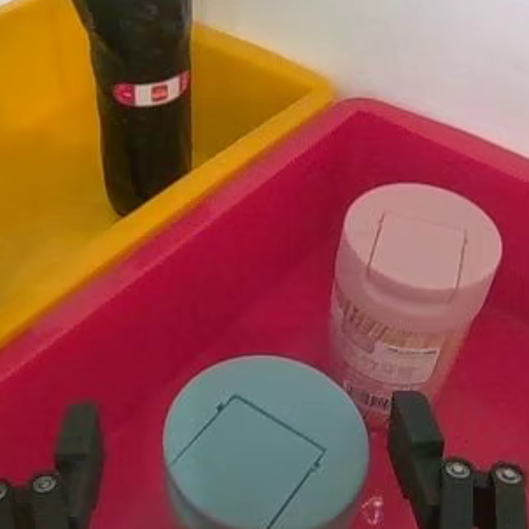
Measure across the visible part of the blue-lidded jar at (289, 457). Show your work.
Physical span ≈ 4.5 cm
Endpoints: (165, 457), (368, 457)
Apparent span = 368 - 165 = 203 px
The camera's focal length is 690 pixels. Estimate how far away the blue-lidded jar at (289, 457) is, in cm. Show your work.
Depth = focal length · physical span / apparent span = 690 · 4.5 / 203 = 15.3 cm
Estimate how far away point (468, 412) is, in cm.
25.5
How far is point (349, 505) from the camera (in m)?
0.146
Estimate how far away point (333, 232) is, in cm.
31.1
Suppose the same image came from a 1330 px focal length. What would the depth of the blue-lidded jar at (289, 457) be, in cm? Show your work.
Depth = focal length · physical span / apparent span = 1330 · 4.5 / 203 = 29.5 cm
